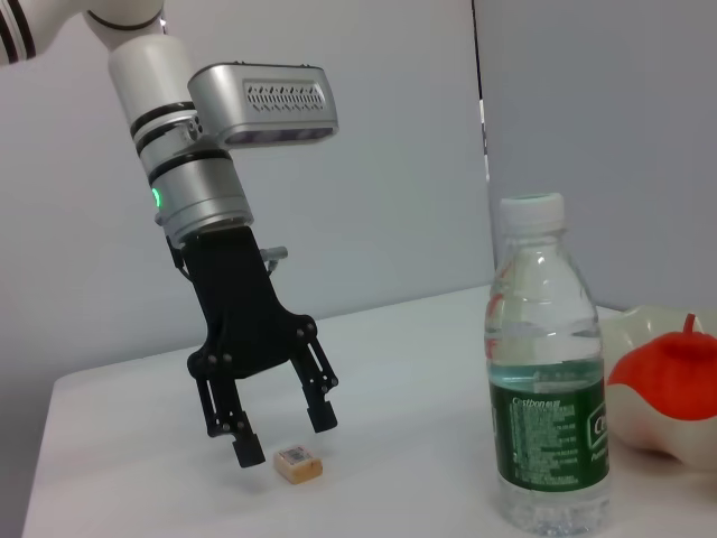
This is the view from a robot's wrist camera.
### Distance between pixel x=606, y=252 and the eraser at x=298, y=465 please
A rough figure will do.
474 mm

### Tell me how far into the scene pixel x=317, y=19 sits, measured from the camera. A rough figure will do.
839 mm

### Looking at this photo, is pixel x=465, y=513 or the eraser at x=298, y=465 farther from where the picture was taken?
The eraser at x=298, y=465

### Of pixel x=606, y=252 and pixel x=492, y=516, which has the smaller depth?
Pixel x=492, y=516

